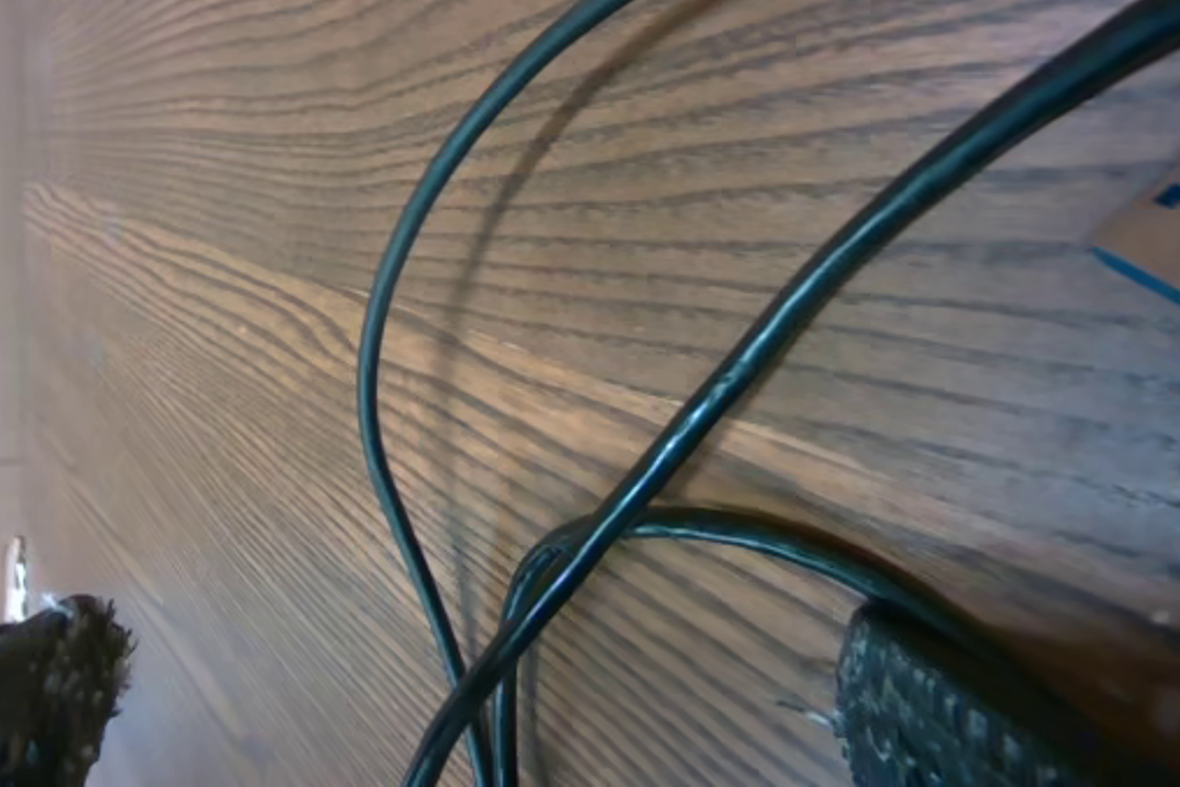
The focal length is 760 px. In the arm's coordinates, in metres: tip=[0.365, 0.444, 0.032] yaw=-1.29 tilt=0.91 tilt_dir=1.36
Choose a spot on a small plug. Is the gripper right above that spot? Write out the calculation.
Small plug: pixel (1167, 240)
Going straight down, the gripper lands at: (684, 572)
Gap right in the picture ≈ 0.058 m
Gap up in the picture ≈ 0.049 m
Picture right, in the arm's axes = (cos(yaw), sin(yaw)) = (cos(-1.29), sin(-1.29)) = (0.277, -0.961)
Picture up, in the arm's axes = (-sin(yaw), cos(yaw)) = (0.961, 0.277)
Move = gap right * picture right + gap up * picture up = 0.058 * (0.277, -0.961) + 0.049 * (0.961, 0.277) = (0.063, -0.042) m
Target = tip + move = (0.365, 0.444) + (0.063, -0.042) = (0.428, 0.402) m
Length of the move = sqrt(0.063^2 + (-0.042)^2) = 0.076 m
Lined up (within 0.02 m)? 0.076 >= 0.02, so no
